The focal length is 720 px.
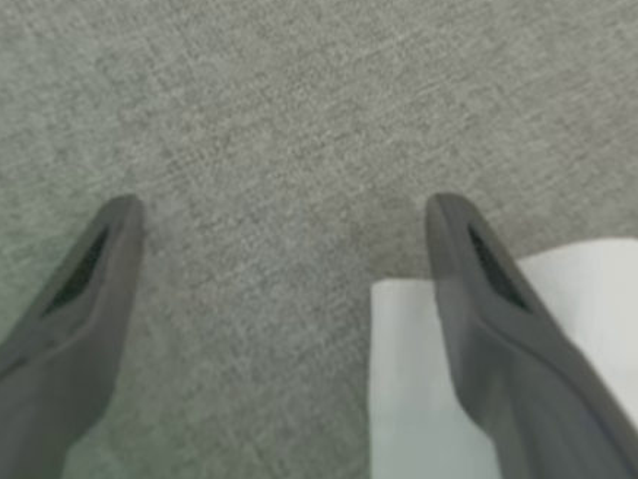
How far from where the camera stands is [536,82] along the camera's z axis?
13.7 cm

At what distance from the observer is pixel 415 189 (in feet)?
0.412

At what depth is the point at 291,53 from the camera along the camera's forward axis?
0.123 meters

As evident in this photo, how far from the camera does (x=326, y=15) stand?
0.127 meters

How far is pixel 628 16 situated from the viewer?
14.3 centimetres

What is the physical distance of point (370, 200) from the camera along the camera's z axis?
0.123m

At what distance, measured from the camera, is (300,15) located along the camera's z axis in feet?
0.408

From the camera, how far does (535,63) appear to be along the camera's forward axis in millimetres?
138

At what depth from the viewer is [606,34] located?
0.142 meters
